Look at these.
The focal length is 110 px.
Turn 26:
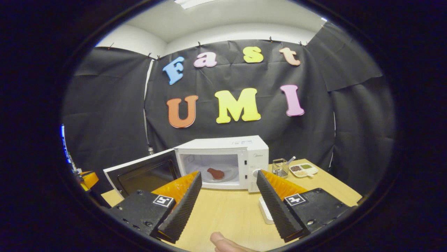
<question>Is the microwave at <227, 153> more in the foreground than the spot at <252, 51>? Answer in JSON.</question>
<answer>{"result": true}</answer>
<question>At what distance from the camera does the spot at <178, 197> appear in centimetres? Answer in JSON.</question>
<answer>{"result_cm": 7.9}</answer>
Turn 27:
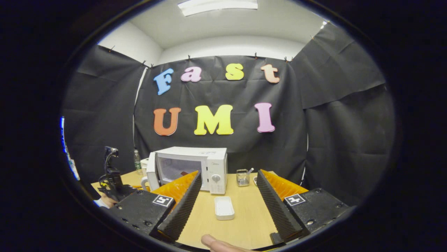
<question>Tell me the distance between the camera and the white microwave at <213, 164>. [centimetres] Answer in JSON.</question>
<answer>{"result_cm": 51.8}</answer>
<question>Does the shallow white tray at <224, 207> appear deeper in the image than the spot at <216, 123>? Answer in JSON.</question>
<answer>{"result": false}</answer>
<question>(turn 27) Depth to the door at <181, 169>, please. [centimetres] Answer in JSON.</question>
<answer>{"result_cm": 78.7}</answer>
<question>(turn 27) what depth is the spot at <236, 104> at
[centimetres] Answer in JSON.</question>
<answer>{"result_cm": 102.6}</answer>
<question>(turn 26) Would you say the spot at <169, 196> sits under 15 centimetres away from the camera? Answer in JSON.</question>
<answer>{"result": true}</answer>
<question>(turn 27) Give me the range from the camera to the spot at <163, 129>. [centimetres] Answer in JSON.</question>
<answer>{"result_cm": 100.6}</answer>
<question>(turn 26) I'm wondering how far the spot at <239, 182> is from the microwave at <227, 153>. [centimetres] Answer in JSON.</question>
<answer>{"result_cm": 18.4}</answer>
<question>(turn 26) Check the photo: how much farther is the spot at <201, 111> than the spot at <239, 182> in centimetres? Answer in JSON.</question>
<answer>{"result_cm": 44.3}</answer>
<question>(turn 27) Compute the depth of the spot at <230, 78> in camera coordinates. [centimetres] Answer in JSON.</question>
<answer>{"result_cm": 104.8}</answer>
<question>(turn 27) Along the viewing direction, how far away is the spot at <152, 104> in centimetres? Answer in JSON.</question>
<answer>{"result_cm": 100.8}</answer>
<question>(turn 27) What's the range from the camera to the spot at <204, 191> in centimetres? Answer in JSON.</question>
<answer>{"result_cm": 54.6}</answer>
